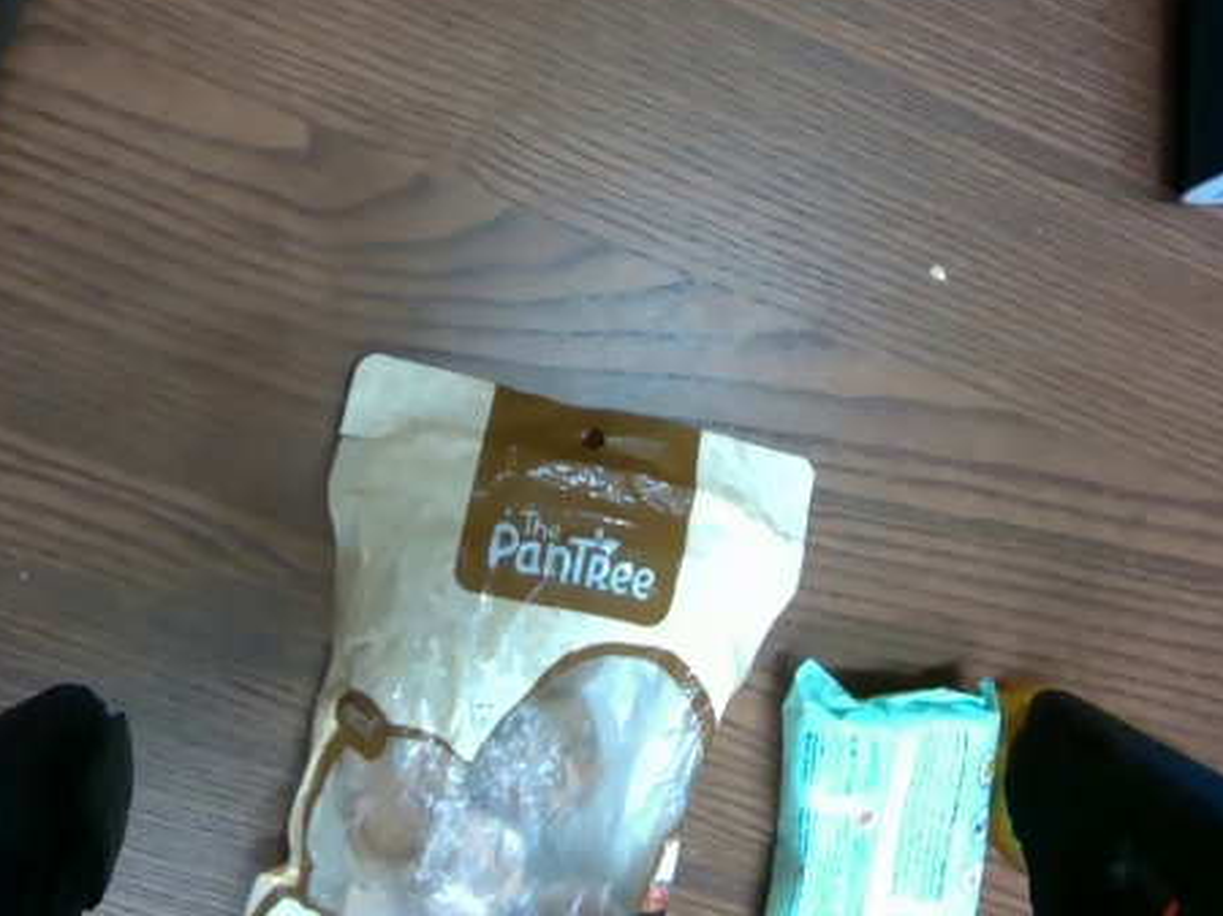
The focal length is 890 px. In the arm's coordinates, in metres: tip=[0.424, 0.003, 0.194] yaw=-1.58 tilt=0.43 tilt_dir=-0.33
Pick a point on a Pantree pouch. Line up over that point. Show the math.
Pantree pouch: at (539, 648)
Spot straight below the gripper: (455, 512)
Error right in the picture ≈ 0.025 m
Error up in the picture ≈ -0.041 m
Picture right, in the arm's axes = (cos(yaw), sin(yaw)) = (cos(-1.58), sin(-1.58)) = (-0.009, -1.000)
Picture up, in the arm's axes = (-sin(yaw), cos(yaw)) = (1.000, -0.009)
Move = error right * picture right + error up * picture up = 0.025 * (-0.009, -1.000) + (-0.041) * (1.000, -0.009) = (-0.041, -0.025) m
Goal = tip + move = (0.424, 0.003) + (-0.041, -0.025) = (0.383, -0.022) m
Distance to move = sqrt((-0.041)^2 + (-0.025)^2) = 0.048 m
Lined up before moving (within 0.02 m)? 0.048 >= 0.02, so no
